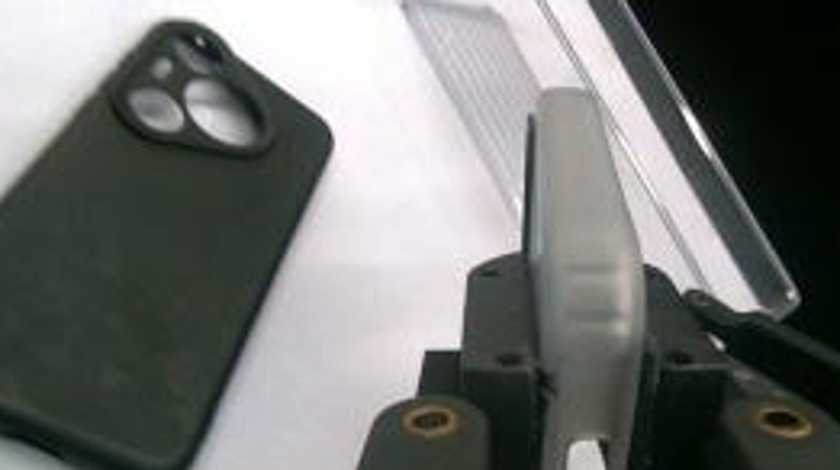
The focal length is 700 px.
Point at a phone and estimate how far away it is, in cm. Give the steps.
Location: (65, 339)
Edges: (17, 182), (237, 355)
Span in pixels = sqrt((237 - 17)**2 + (355 - 182)**2) = 280 px
Physical span ~ 7.7 cm
Distance from the camera = focal length * physical span / span in pixels = 700 * 7.7 / 280 = 19.2 cm
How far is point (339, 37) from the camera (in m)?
0.335
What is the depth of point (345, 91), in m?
0.320
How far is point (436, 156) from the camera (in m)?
0.343
